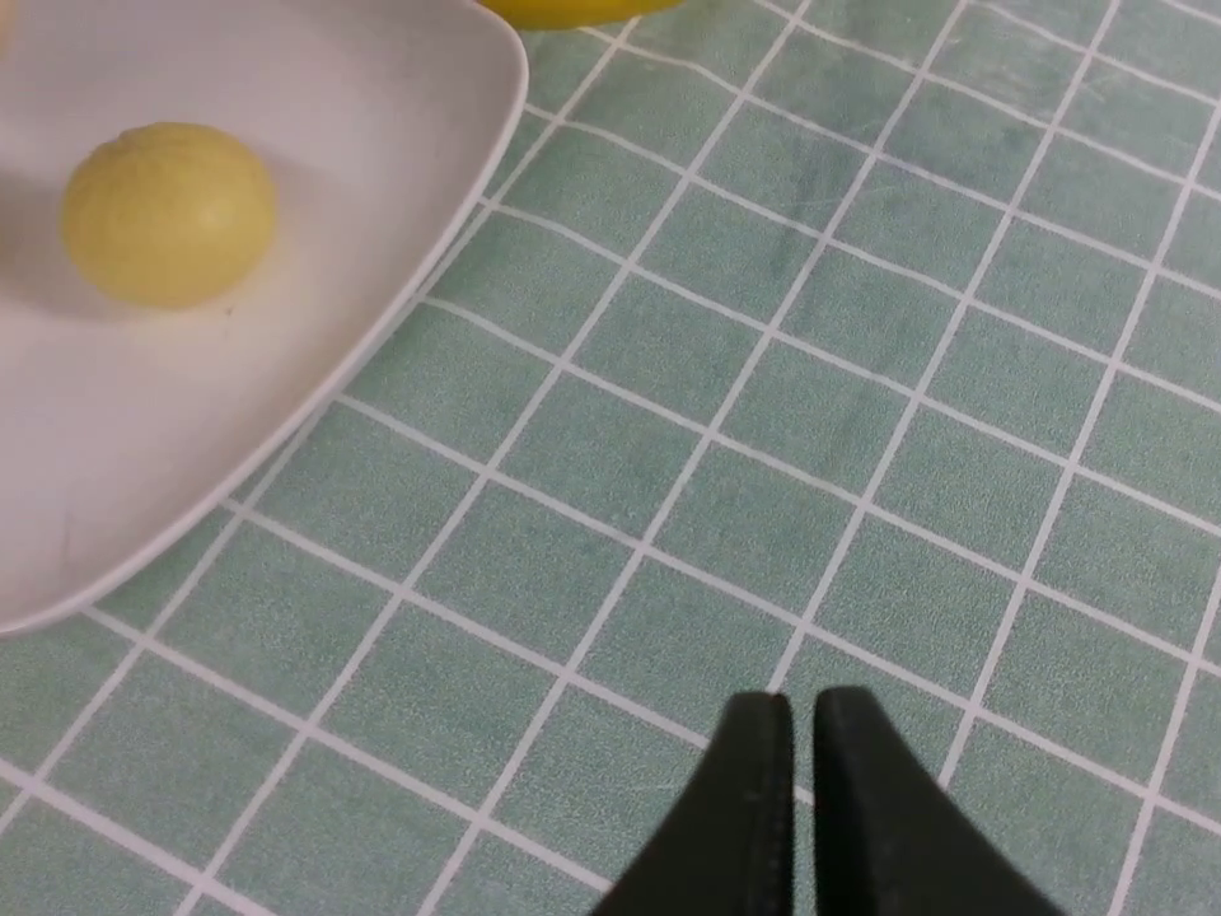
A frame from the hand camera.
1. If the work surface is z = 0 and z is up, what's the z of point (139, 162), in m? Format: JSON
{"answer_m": 0.044}
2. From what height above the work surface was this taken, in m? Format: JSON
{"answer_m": 0.290}
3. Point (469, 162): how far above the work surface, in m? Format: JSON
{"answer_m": 0.017}
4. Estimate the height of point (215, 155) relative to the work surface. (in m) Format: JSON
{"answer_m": 0.041}
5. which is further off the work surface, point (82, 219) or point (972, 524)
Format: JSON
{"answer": "point (82, 219)"}
